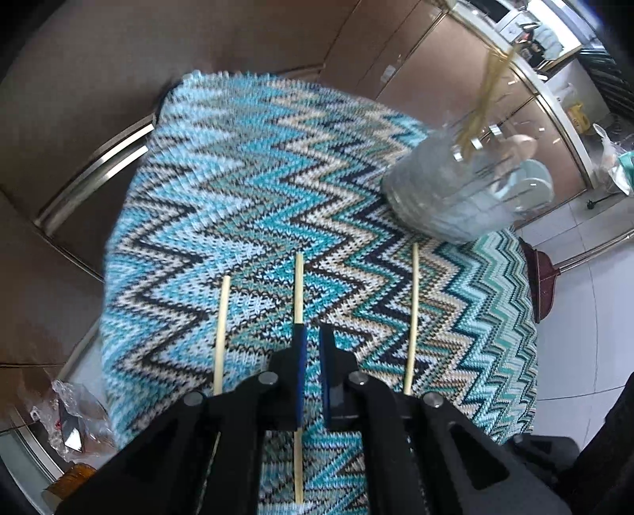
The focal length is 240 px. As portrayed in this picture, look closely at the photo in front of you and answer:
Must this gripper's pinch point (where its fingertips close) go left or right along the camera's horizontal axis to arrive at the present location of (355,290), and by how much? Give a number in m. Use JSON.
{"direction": "right", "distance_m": 0.032}

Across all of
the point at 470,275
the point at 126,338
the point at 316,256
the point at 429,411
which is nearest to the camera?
the point at 429,411

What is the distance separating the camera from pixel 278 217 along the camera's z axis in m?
0.18

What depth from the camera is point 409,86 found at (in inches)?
29.32

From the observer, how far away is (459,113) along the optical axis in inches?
27.63

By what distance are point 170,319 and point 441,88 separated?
1.09 meters

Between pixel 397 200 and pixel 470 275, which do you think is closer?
pixel 397 200

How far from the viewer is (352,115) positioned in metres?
0.26

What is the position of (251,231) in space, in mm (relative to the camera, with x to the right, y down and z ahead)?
(-45, -25, 171)

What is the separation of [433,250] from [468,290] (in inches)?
2.74

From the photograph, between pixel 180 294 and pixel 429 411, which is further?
pixel 180 294

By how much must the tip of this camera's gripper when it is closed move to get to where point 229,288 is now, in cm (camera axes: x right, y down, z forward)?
(-5.5, -2.1, 2.1)

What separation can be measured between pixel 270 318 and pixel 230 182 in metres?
0.11

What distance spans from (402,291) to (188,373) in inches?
7.03

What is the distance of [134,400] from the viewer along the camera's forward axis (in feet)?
0.35

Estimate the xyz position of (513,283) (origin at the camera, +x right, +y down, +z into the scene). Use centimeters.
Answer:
(32.7, 2.6, 29.8)

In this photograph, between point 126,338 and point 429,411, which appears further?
point 126,338

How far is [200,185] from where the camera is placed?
0.17m

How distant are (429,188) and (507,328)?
0.25 meters

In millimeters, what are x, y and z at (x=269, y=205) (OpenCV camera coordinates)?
(-35, -48, 182)

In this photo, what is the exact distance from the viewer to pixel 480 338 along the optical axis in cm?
22.7

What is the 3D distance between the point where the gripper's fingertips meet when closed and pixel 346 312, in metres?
0.05

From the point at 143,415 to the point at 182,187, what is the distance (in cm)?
16.5

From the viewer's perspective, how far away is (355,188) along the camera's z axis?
8.60 inches

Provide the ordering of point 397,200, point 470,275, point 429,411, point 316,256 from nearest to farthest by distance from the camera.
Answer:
point 429,411
point 316,256
point 397,200
point 470,275

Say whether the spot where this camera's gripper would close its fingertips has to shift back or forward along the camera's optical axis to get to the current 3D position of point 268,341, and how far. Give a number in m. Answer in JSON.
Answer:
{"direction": "forward", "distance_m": 0.021}

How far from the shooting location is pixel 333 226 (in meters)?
0.20
